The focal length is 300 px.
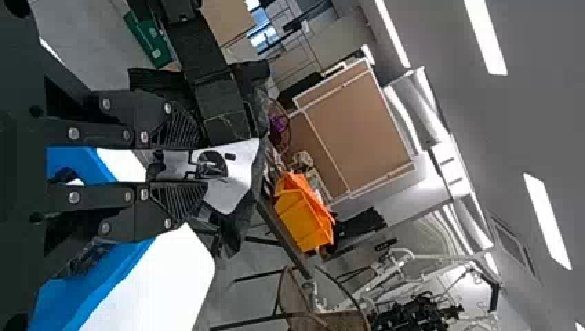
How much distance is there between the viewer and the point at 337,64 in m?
5.289

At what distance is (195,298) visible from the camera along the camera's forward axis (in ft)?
1.854

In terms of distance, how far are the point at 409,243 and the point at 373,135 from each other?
6.766ft

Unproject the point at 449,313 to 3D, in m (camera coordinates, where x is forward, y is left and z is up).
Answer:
(2.540, -1.305, -1.280)

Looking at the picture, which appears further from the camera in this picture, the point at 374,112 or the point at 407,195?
the point at 407,195

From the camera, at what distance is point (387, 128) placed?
3628 millimetres

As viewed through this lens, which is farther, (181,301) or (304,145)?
(304,145)

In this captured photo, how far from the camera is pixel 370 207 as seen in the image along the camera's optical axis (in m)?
5.021

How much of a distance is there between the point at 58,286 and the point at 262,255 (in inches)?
93.99

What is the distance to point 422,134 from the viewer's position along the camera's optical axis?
13.973ft

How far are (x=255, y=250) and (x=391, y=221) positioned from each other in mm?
2894

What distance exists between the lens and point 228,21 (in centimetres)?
301.2

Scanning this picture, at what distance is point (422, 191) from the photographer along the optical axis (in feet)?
15.643

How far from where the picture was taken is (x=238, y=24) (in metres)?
3.031

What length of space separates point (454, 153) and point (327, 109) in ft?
7.039

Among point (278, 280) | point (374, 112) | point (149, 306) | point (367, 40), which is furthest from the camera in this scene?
point (367, 40)

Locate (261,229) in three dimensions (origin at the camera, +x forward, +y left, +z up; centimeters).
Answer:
(274.5, 32.2, -59.9)

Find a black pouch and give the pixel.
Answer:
(236,225)
